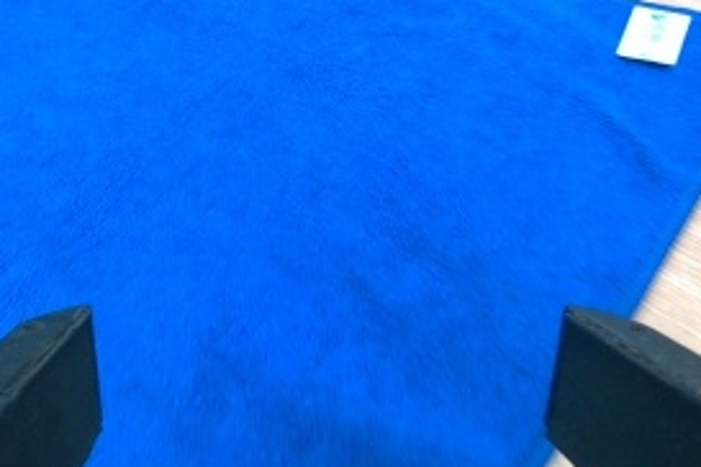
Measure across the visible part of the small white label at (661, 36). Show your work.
Actual size ≈ 2.2 cm
Edge pixels: (626, 30), (681, 40)
Apparent size = sqrt((681 - 626)^2 + (40 - 30)^2) = 56 px
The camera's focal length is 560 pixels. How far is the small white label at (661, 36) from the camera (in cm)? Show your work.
Depth = focal length * actual size / apparent size = 560 * 2.2 / 56 = 22.0 cm
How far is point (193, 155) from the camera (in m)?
0.199
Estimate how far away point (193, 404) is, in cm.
15.0
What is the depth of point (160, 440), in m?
0.145
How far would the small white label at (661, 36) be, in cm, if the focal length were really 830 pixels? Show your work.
Depth = focal length * actual size / apparent size = 830 * 2.2 / 56 = 32.6 cm
